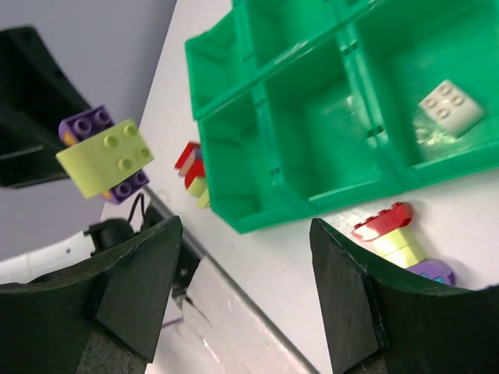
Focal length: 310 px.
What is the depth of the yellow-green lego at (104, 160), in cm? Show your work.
Actual size ~ 4.9 cm
Opposite edges: (71, 177), (144, 141)
Apparent size = sqrt((144 - 71)**2 + (177 - 141)**2) = 81 px
Depth = focal length * actual size / apparent size = 310 * 4.9 / 81 = 18.8 cm
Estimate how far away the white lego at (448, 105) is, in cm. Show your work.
Actual size ~ 4.9 cm
Opposite edges: (433, 90), (470, 127)
Apparent size = sqrt((470 - 433)**2 + (127 - 90)**2) = 52 px
Depth = focal length * actual size / apparent size = 310 * 4.9 / 52 = 29.2 cm
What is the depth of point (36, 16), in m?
0.551
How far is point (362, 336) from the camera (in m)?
0.074
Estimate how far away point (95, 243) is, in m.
0.497
